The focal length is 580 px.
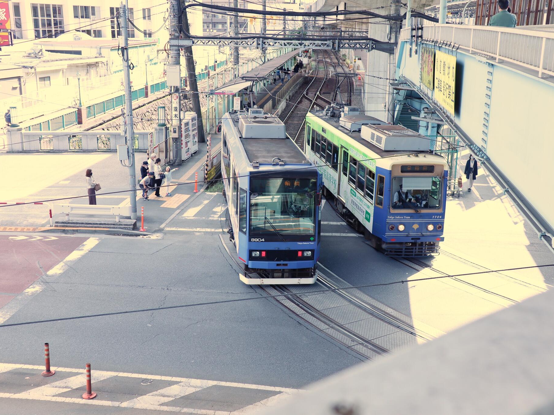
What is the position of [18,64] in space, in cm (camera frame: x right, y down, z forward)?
(-1894, -1051, 4230)

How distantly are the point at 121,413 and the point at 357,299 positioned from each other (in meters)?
6.66

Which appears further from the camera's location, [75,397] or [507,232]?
[507,232]

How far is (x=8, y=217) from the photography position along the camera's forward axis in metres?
20.0

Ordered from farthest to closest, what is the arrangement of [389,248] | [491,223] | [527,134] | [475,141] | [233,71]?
[233,71], [491,223], [389,248], [475,141], [527,134]

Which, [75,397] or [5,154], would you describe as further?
[5,154]

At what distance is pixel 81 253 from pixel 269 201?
252 inches

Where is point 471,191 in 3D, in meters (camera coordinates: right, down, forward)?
(8.25, -0.67, 24.59)

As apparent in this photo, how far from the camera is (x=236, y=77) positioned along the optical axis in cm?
4336

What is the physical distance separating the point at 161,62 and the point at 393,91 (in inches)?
1758

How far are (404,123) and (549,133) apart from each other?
25096 millimetres

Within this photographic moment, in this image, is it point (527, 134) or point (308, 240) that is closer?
point (527, 134)

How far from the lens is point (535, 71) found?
9.03m

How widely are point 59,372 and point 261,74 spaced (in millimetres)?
32115

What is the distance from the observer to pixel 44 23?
6946cm

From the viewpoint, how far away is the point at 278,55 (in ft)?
249

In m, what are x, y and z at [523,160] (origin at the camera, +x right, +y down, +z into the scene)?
(3.96, -0.75, 9.31)

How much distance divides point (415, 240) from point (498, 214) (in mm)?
6842

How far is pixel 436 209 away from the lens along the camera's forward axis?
1575cm

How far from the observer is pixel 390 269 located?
16.0m

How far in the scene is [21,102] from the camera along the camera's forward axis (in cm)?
4046

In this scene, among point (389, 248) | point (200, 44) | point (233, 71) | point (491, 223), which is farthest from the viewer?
point (233, 71)

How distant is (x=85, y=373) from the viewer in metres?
10.3
